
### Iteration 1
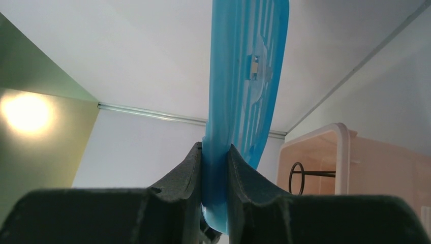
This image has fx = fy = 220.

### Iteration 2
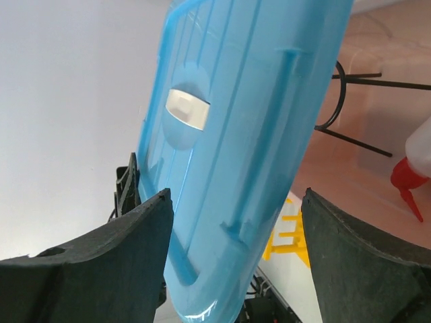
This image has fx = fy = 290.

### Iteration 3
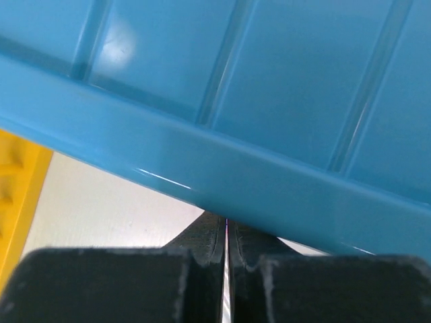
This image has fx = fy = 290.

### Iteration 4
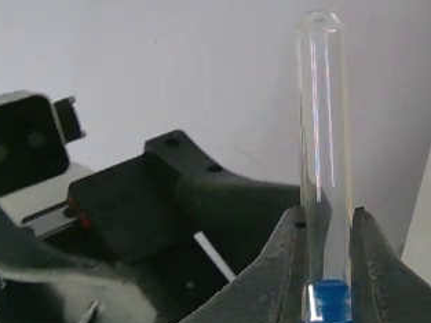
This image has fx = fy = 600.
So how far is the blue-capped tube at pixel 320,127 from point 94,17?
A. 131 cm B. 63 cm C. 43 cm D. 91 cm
B. 63 cm
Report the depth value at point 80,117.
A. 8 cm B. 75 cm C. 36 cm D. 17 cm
B. 75 cm
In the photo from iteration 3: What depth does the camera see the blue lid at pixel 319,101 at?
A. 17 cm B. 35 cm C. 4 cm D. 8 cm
D. 8 cm
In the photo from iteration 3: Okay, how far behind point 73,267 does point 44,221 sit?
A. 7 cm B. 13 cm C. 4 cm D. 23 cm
D. 23 cm
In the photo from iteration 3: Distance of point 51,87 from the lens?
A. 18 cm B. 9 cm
B. 9 cm
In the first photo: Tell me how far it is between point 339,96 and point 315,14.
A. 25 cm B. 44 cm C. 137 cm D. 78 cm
A. 25 cm
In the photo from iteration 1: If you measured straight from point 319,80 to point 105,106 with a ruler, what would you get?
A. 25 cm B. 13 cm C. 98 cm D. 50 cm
C. 98 cm
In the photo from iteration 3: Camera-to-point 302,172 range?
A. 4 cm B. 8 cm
B. 8 cm
